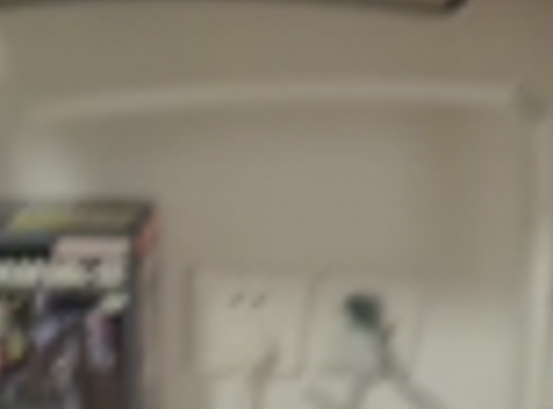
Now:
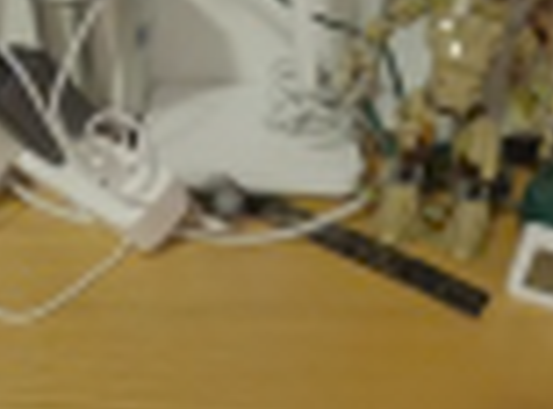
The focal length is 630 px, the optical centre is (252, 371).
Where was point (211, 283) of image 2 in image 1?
out of view
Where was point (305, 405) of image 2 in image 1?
out of view
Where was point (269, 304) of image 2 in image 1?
out of view
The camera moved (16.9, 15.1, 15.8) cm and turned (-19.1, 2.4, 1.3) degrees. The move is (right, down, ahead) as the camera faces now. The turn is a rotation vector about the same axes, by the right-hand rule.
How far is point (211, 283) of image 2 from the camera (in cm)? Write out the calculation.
In image 1: out of view, so can't triangulate
Estimated depth ≈ 32.7 cm
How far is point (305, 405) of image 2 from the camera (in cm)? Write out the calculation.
In image 1: out of view, so can't triangulate
Estimated depth ≈ 27.6 cm
